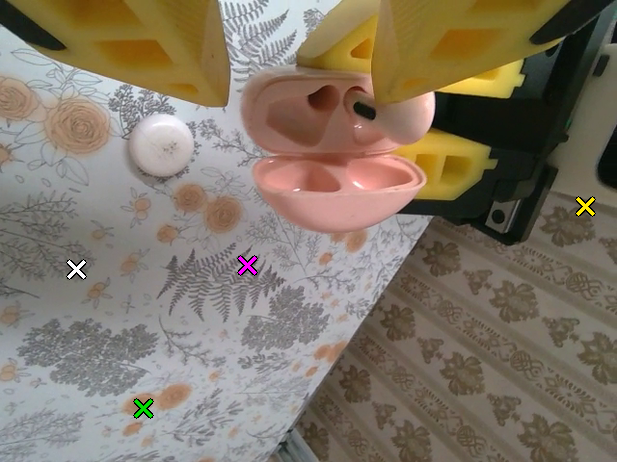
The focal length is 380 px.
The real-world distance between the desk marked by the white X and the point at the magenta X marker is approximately 17 cm.
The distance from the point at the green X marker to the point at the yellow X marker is 67 cm.
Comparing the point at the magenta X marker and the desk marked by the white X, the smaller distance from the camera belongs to the desk marked by the white X.
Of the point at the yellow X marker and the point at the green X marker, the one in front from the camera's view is the point at the green X marker.
